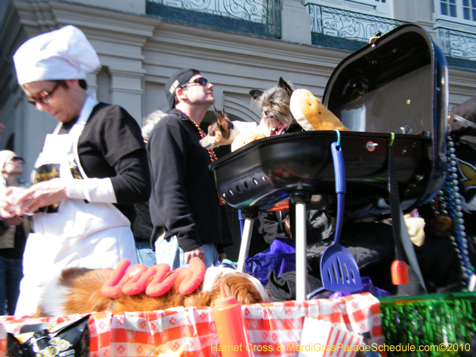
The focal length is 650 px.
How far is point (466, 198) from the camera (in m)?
2.43
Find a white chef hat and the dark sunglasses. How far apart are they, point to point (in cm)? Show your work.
White chef hat: pixel (55, 56), depth: about 222.7 cm
Dark sunglasses: pixel (43, 96), depth: about 227.8 cm
Gap in the image plane: about 14.3 cm
Depth gap = 227.8 - 222.7 = 5.1 cm
Straight-line distance = sqrt(gap in the image plane^2 + depth gap^2) = sqrt(14.3^2 + 5.1^2) = 15.2 cm
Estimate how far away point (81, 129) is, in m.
2.30
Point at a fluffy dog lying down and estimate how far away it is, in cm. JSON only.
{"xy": [93, 300], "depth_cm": 176.4}
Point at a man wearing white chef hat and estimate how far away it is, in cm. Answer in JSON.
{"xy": [76, 166], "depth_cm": 226.2}
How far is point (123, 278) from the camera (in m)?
1.78
